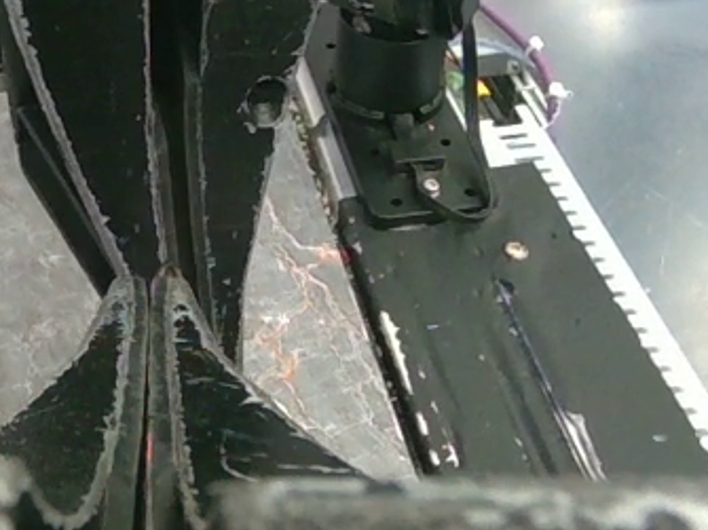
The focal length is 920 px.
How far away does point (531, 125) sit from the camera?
55.8 cm

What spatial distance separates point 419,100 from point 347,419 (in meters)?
0.195

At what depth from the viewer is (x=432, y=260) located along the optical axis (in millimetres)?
482

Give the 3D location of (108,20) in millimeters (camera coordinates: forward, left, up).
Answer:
(127, 35, 36)

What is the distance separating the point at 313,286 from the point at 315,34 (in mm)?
178

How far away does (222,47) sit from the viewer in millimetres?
141

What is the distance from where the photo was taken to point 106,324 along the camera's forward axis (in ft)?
0.382

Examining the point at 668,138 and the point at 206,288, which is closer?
the point at 206,288

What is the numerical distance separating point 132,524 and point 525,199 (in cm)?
46.2

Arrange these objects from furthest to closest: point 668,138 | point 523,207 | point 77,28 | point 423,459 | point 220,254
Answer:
point 668,138 > point 523,207 > point 423,459 > point 220,254 > point 77,28

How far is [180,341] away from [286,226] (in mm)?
379

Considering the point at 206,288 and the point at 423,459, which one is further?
the point at 423,459

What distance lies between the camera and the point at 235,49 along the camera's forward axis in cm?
14.2

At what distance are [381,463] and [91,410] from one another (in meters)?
0.328

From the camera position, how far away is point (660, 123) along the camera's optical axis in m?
0.566

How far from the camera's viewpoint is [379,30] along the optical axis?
48.6 cm

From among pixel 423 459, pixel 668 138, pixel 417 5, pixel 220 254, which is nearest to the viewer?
pixel 220 254

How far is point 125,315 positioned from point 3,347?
0.331 meters

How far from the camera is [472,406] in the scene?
1.410ft

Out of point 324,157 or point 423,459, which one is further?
point 324,157

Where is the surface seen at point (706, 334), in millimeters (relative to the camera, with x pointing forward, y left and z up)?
(468, -158, -30)

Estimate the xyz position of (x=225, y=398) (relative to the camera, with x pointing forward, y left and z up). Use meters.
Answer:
(0.095, 0.014, -0.014)

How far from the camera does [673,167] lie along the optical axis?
54.1 cm
